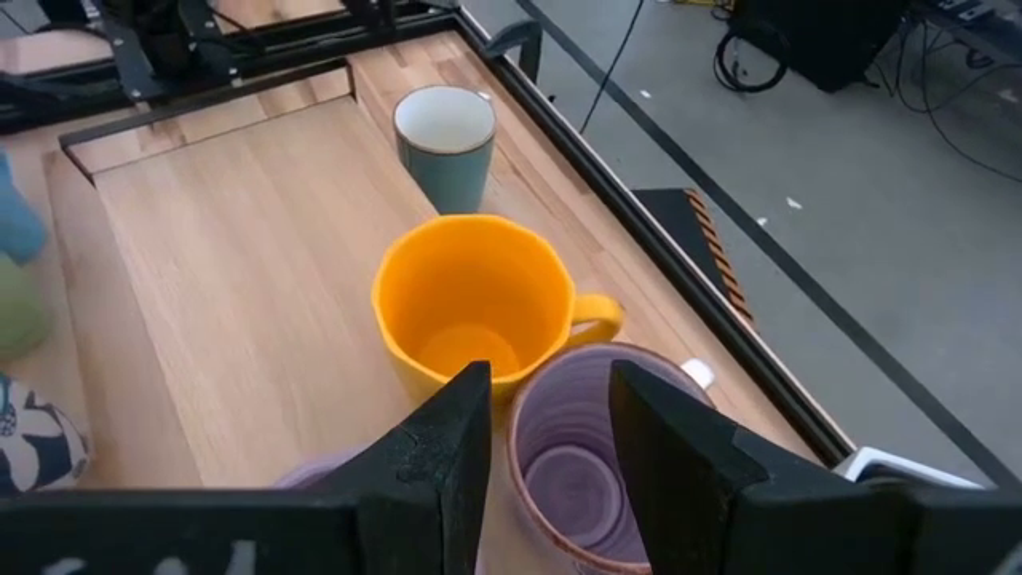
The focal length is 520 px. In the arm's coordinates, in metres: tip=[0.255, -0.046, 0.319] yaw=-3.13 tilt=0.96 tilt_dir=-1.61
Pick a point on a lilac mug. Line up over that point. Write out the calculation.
Lilac mug: at (569, 404)
Spot straight below the gripper: (518, 484)
Error right in the image ≈ 0.028 m
Error up in the image ≈ 0.045 m
Image right, in the arm's axes = (cos(yaw), sin(yaw)) = (cos(-3.13), sin(-3.13)) = (-1.000, -0.012)
Image up, in the arm's axes = (-sin(yaw), cos(yaw)) = (0.012, -1.000)
Move = error right · image right + error up · image up = 0.028 · (-1.000, -0.012) + 0.045 · (0.012, -1.000) = (-0.027, -0.045) m
Goal = tip + move = (0.255, -0.046) + (-0.027, -0.045) = (0.228, -0.091) m
Distance to move = √((-0.027)² + (-0.045)²) = 0.052 m
Lined up already (within 0.02 m)? 0.052 ≥ 0.02, so no
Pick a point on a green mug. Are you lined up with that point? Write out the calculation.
Green mug: at (444, 117)
Spot straight below the gripper: (518, 484)
Error right in the image ≈ -0.054 m
Error up in the image ≈ 0.364 m
Image right, in the arm's axes = (cos(yaw), sin(yaw)) = (cos(-3.13), sin(-3.13)) = (-1.000, -0.012)
Image up, in the arm's axes = (-sin(yaw), cos(yaw)) = (0.012, -1.000)
Move = error right · image right + error up · image up = -0.054 · (-1.000, -0.012) + 0.364 · (0.012, -1.000) = (0.058, -0.363) m
Goal = tip + move = (0.255, -0.046) + (0.058, -0.363) = (0.313, -0.409) m
Distance to move = √(0.058² + (-0.363)²) = 0.368 m
Lined up (within 0.02 m)? 0.368 ≥ 0.02, so no
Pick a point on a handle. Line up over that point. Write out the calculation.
Handle: at (601, 329)
Spot straight below the gripper: (518, 484)
Error right in the image ≈ 0.043 m
Error up in the image ≈ 0.080 m
Image right, in the arm's axes = (cos(yaw), sin(yaw)) = (cos(-3.13), sin(-3.13)) = (-1.000, -0.012)
Image up, in the arm's axes = (-sin(yaw), cos(yaw)) = (0.012, -1.000)
Move = error right · image right + error up · image up = 0.043 · (-1.000, -0.012) + 0.080 · (0.012, -1.000) = (-0.042, -0.081) m
Goal = tip + move = (0.255, -0.046) + (-0.042, -0.081) = (0.213, -0.127) m
Distance to move = √((-0.042)² + (-0.081)²) = 0.091 m
Lined up already (within 0.02 m)? 0.091 ≥ 0.02, so no
